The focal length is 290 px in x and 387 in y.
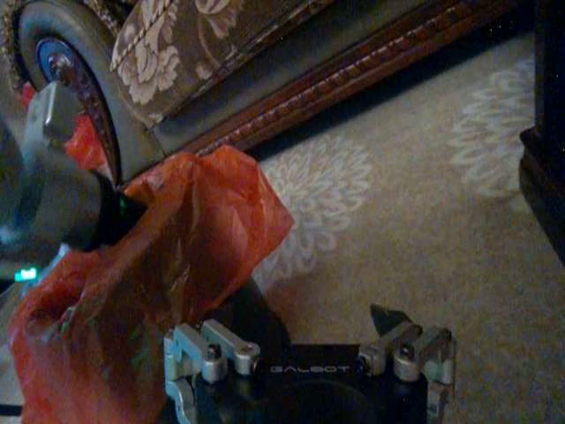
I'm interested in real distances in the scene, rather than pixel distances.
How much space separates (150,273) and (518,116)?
2.052 feet

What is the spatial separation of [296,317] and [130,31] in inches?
26.42

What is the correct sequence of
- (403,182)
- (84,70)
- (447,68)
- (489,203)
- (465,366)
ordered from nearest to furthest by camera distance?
(465,366) → (489,203) → (403,182) → (447,68) → (84,70)

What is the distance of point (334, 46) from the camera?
0.703 m

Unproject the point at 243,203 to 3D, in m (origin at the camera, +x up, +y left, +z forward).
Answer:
(0.013, 0.053, 0.365)

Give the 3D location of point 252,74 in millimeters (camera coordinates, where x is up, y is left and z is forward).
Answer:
(289, 87, 773)

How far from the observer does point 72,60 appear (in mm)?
833

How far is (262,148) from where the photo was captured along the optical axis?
3.417ft

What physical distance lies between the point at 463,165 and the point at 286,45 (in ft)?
1.505

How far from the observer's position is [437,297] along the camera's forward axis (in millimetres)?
393

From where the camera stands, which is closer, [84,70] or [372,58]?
[372,58]

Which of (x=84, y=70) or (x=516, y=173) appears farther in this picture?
(x=84, y=70)

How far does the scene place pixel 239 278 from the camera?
345 mm

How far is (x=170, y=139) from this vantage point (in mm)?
919

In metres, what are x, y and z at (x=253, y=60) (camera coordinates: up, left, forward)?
(0.309, 0.083, 0.753)

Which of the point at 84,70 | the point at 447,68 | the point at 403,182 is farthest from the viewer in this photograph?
the point at 84,70

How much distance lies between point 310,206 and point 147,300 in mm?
457

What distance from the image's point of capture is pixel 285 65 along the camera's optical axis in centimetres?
74.7

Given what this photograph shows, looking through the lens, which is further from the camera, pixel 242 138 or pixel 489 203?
pixel 242 138

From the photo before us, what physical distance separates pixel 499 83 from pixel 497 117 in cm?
9.7

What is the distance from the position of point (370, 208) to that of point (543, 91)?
28.6 centimetres

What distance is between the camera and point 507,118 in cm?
52.3

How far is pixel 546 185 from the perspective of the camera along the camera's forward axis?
1.145ft
